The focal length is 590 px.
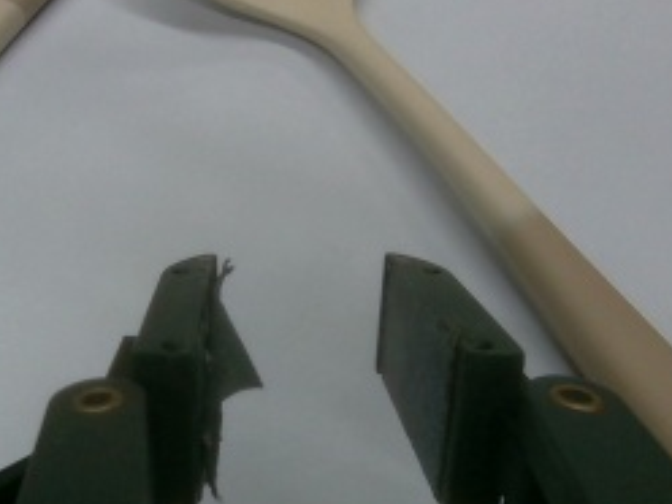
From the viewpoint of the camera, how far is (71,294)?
0.16m

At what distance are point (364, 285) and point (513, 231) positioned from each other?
0.04 meters

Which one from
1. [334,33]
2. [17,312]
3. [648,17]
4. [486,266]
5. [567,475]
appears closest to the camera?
[567,475]

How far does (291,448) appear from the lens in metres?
0.15

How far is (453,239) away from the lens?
0.621 ft

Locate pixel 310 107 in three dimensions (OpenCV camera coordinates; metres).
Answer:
(-0.010, -0.050, 0.207)

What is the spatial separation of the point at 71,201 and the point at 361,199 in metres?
0.09

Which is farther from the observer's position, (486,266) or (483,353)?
(486,266)

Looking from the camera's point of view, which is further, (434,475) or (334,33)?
(334,33)

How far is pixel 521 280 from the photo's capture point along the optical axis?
0.592 ft

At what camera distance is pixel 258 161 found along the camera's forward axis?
0.632ft

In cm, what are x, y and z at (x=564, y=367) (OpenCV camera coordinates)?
(6.3, 3.2, 17.6)

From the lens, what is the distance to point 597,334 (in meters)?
0.17

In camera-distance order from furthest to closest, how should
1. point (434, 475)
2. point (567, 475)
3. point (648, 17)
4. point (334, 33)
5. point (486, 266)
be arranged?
point (648, 17) → point (334, 33) → point (486, 266) → point (434, 475) → point (567, 475)

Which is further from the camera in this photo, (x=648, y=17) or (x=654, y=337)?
(x=648, y=17)

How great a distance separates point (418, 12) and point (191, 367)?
0.21m

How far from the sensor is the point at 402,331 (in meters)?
0.10

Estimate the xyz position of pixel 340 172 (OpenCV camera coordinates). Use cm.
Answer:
(0.1, -2.6, 19.6)

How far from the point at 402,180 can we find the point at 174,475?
14.1 centimetres

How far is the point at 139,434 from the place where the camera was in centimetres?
6.1

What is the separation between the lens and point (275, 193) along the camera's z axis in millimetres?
187

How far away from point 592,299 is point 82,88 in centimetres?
17.4

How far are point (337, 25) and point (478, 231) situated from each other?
0.09 m
